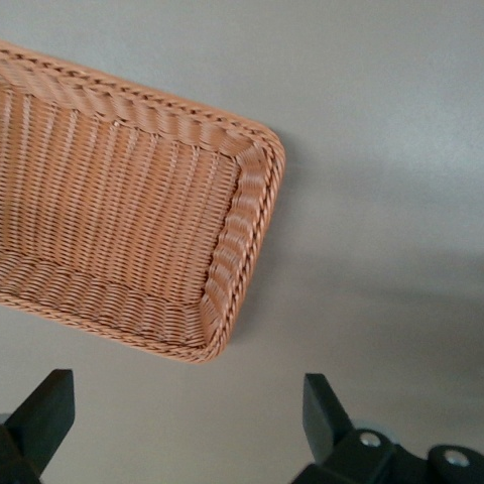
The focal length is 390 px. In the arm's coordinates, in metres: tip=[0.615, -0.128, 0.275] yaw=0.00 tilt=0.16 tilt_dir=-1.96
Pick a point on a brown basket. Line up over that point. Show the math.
Brown basket: at (86, 199)
Going straight down, the gripper lands at: (218, 247)
Offset right in the image ~ -0.143 m
Offset up in the image ~ 0.054 m
Image right, in the arm's axes = (cos(yaw), sin(yaw)) = (cos(0.00), sin(0.00)) = (1.000, 0.000)
Image up, in the arm's axes = (-sin(yaw), cos(yaw)) = (0.000, 1.000)
Move = offset right * image right + offset up * image up = -0.143 * (1.000, 0.000) + 0.054 * (0.000, 1.000) = (-0.143, 0.054) m
New position = tip + move = (0.615, -0.128) + (-0.143, 0.054) = (0.472, -0.074) m
Distance to move = sqrt((-0.143)**2 + 0.054**2) = 0.153 m
Lined up before moving (within 0.02 m)? 0.153 >= 0.02, so no
